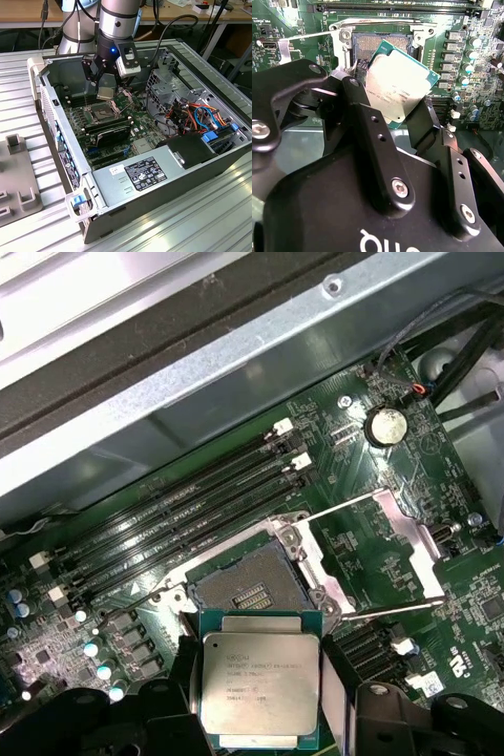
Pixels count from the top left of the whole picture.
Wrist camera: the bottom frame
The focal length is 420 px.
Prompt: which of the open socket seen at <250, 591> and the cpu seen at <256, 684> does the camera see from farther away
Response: The open socket is further.

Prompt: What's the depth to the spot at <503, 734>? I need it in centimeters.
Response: It's roughly 9.1 cm from the lens.

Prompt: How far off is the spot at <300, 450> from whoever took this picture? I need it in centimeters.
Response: 23.6 cm or so.

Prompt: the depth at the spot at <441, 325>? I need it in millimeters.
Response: Looks like 255 mm.

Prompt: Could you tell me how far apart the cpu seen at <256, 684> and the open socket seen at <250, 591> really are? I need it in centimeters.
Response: ~9.1 cm

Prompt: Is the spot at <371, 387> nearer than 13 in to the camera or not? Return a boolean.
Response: True

